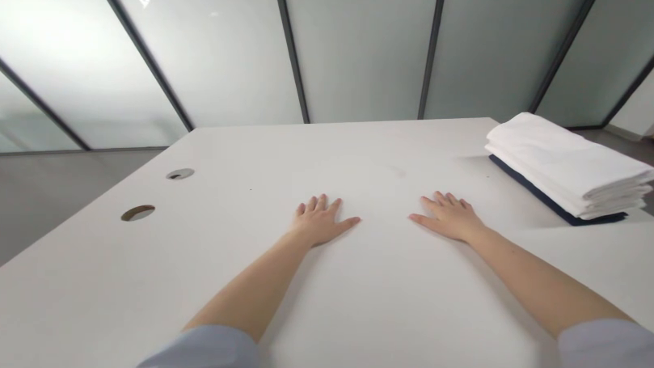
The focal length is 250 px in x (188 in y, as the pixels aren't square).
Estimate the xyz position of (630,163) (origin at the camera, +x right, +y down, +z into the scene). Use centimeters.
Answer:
(50.3, -4.2, 35.0)

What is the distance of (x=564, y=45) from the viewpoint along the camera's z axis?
1.541m

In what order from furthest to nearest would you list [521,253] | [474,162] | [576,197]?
[474,162]
[576,197]
[521,253]

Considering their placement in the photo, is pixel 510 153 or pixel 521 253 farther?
pixel 510 153

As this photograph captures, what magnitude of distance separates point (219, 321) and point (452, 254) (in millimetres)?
349

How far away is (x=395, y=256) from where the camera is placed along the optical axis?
426 mm

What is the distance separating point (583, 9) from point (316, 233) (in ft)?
8.263

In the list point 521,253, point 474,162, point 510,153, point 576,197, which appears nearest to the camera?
point 521,253

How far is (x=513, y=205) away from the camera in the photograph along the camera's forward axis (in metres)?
0.506

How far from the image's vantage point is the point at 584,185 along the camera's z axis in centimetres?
38.1

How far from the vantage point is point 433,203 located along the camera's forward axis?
0.520 metres

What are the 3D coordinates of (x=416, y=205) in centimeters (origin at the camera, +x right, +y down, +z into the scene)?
(19.7, 6.3, 53.3)

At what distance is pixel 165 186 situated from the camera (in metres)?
0.722

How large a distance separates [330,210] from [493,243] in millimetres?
305

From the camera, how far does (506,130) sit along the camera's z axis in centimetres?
56.9

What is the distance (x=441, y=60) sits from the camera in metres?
1.714

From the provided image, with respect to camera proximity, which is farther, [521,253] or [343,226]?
[343,226]

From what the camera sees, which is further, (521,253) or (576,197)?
(576,197)

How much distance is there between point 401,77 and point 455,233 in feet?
6.067

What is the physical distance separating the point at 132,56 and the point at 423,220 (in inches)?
96.91

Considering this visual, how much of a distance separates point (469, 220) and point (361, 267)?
0.741ft

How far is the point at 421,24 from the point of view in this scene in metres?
1.474

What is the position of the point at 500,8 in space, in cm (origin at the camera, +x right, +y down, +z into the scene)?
(113.7, -153.5, 139.0)
